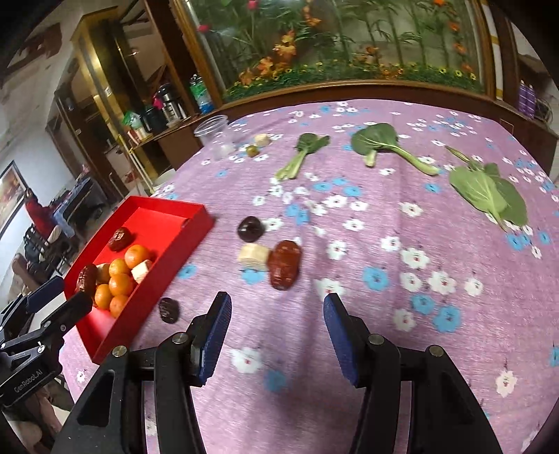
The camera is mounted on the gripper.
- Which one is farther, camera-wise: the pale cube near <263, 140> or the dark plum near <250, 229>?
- The pale cube
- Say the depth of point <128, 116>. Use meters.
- 1.348 m
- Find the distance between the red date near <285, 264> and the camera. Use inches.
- 7.0 in
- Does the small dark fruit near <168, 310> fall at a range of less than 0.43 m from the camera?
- Yep
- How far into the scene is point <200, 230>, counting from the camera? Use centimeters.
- 25.7 cm
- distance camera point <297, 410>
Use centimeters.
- 11.2 cm
